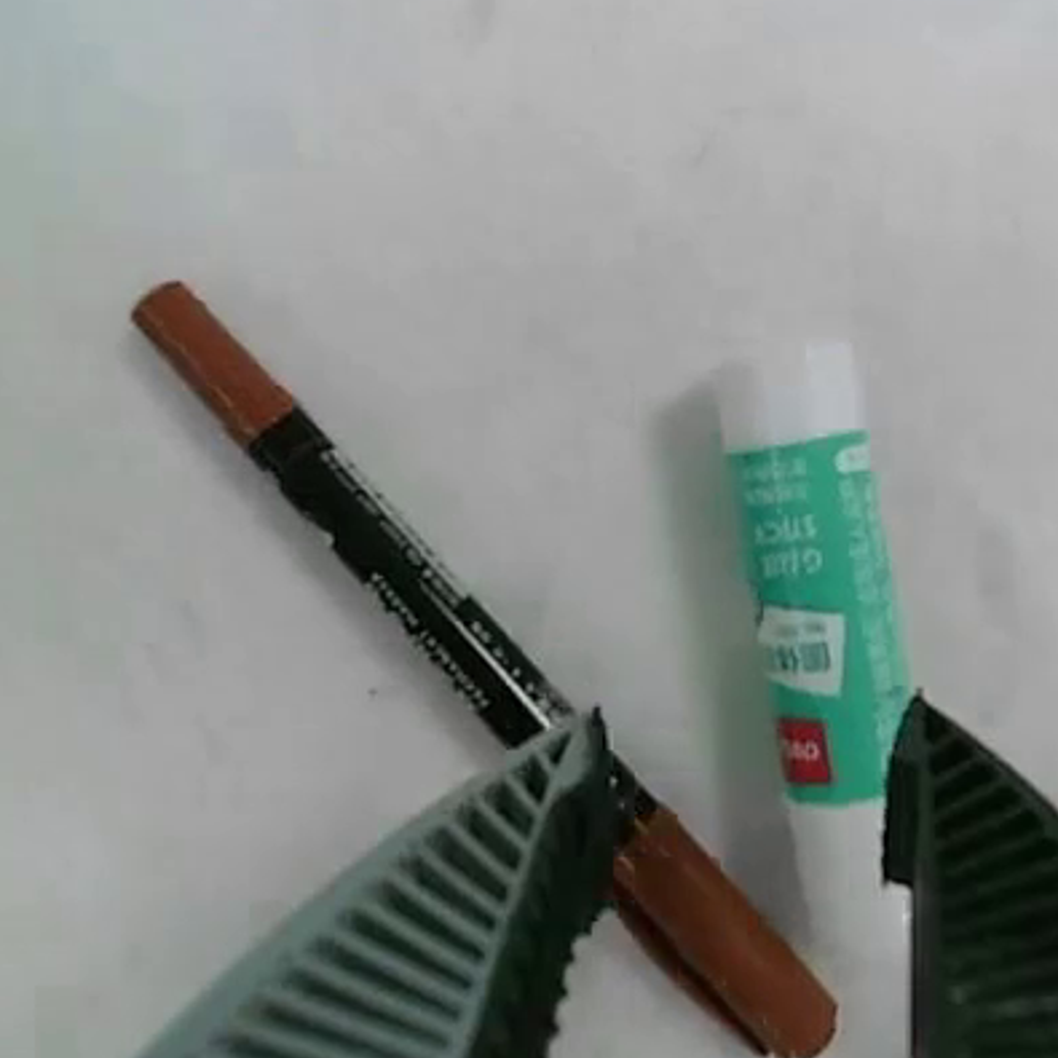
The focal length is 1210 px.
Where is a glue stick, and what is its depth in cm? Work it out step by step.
Position in the image: (794, 427)
Opposite edges: (781, 351), (883, 958)
Apparent size = sqrt((883 - 781)**2 + (958 - 351)**2) = 616 px
Actual size ~ 9.5 cm
Distance = focal length * actual size / apparent size = 1210 * 9.5 / 616 = 18.7 cm
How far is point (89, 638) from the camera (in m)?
0.19
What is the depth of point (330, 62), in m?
0.18
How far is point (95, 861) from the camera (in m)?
0.19
